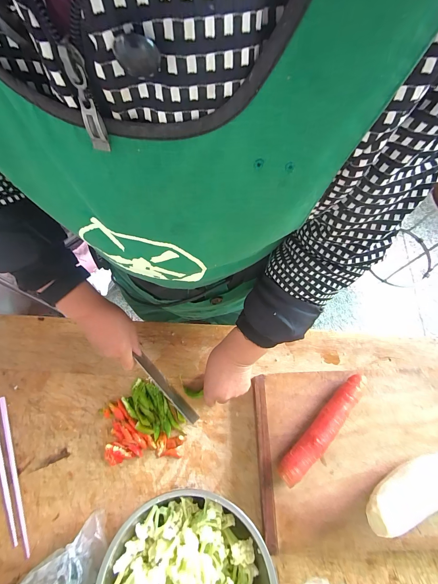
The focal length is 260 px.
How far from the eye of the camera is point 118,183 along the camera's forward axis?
14.7cm

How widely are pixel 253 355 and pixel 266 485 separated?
0.658 ft

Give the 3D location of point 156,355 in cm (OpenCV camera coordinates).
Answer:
(-11.5, 11.9, 48.2)

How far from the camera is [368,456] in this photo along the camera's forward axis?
1.314 feet

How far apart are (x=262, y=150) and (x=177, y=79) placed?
2.01 inches

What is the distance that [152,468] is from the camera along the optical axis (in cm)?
42.5

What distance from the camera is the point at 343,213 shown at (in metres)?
0.225

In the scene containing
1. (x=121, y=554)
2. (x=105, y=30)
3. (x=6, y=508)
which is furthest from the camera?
(x=6, y=508)

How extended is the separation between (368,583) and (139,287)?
546 millimetres

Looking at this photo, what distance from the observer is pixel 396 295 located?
4.775 feet

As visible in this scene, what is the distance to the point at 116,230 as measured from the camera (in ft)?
0.614

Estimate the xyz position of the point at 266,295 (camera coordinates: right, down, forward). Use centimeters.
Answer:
(6.0, 0.5, 33.1)

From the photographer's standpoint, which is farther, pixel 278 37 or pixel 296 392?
pixel 296 392

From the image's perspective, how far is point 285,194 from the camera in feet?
0.518

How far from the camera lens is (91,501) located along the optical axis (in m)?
0.410

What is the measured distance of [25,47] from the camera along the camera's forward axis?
125 millimetres

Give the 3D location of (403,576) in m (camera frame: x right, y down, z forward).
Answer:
(0.270, 0.416, 0.378)

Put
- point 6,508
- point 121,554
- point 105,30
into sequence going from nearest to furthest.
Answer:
point 105,30 < point 121,554 < point 6,508

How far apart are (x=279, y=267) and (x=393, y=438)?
0.342 meters

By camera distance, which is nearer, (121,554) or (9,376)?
(121,554)

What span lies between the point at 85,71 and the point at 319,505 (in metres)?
0.530

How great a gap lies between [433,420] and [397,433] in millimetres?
63

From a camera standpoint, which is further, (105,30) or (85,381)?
(85,381)
